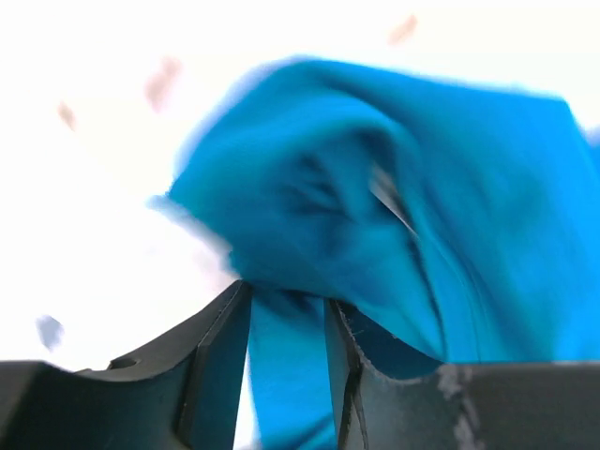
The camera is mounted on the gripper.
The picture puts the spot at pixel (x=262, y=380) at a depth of 16.2 centimetres.
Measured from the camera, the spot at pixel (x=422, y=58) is 12.3 centimetres away.
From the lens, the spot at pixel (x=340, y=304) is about 11.4 centimetres away.
